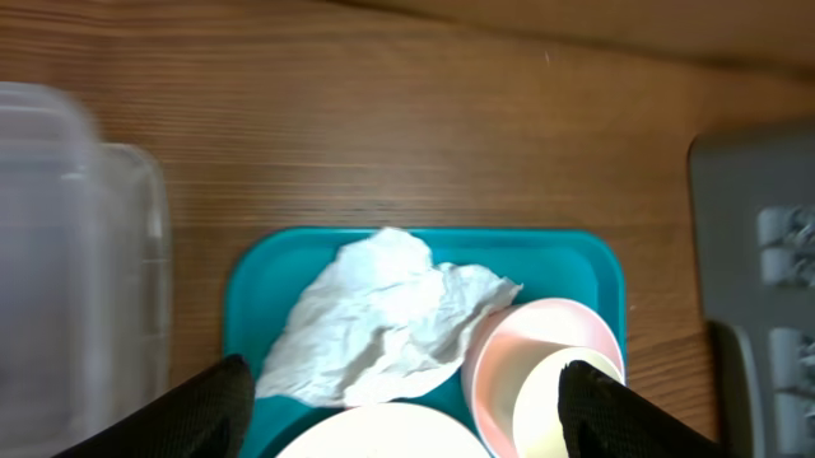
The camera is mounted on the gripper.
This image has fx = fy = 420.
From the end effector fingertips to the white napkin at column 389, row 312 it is 18.0 cm.
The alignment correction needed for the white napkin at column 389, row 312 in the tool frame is 1.3 cm left and 9.7 cm down.
